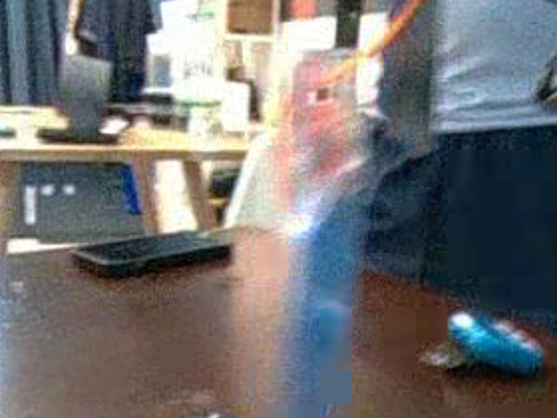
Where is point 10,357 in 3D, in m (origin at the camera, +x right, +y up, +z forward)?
(-0.171, -0.095, 0.521)

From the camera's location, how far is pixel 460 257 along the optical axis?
850 millimetres

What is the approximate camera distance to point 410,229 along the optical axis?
86.0cm

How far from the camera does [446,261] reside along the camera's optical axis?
85.3 cm

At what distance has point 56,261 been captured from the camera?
758 mm

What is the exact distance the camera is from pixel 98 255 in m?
0.753

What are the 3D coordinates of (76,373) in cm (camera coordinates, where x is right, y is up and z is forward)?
(-12.6, -10.3, 50.7)

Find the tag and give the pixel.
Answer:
(315,309)

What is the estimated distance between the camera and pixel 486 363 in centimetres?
55.9

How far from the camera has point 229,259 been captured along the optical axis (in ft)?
2.692

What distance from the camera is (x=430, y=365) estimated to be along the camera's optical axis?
1.865 feet
